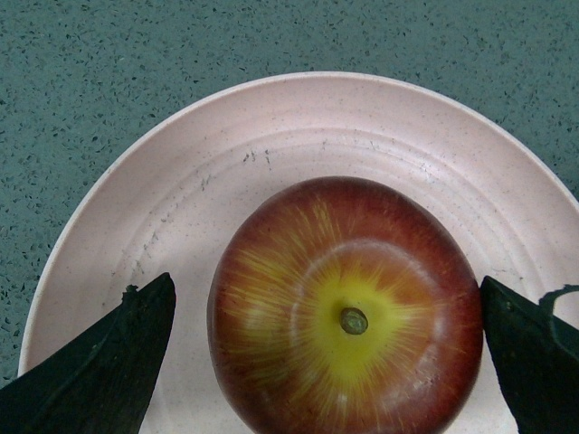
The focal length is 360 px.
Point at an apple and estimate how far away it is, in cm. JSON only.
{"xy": [345, 325], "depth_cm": 8.4}
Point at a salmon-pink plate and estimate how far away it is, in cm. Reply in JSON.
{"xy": [167, 207], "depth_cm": 15.3}
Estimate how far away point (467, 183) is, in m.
0.162
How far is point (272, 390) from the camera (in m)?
0.081
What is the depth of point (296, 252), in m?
0.087
